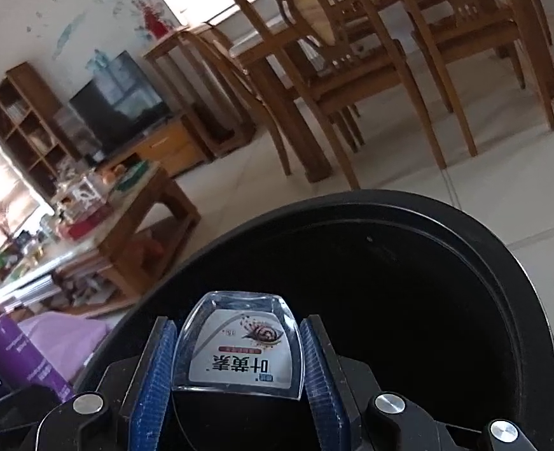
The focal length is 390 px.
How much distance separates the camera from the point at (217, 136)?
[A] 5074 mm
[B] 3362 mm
[B] 3362 mm
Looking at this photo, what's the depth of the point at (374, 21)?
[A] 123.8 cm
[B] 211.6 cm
[A] 123.8 cm
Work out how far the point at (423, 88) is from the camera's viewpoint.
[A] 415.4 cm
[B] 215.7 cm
[B] 215.7 cm
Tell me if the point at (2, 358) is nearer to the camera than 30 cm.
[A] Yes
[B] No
[A] Yes
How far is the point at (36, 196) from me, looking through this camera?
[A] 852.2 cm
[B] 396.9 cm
[B] 396.9 cm
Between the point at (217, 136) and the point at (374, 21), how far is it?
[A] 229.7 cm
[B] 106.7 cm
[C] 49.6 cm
[A] 229.7 cm
